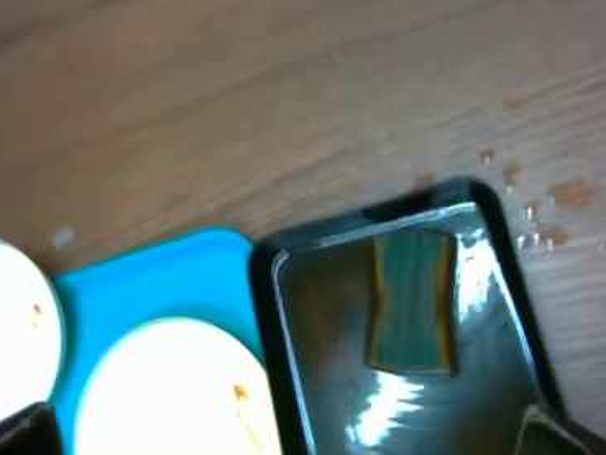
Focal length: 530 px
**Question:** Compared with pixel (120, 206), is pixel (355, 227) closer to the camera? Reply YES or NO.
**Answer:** YES.

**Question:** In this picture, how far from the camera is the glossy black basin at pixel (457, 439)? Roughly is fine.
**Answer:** 0.36 m.

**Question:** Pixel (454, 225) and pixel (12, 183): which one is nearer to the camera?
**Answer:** Pixel (454, 225).

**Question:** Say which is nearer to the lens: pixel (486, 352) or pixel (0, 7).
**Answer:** Pixel (486, 352).

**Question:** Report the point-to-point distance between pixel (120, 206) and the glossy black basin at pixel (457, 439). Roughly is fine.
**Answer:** 0.35 m.

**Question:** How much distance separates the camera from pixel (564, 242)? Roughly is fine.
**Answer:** 0.37 m.

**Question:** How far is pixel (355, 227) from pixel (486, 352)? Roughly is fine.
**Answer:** 0.13 m.

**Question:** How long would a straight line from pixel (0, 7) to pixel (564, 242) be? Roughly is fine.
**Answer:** 0.60 m.

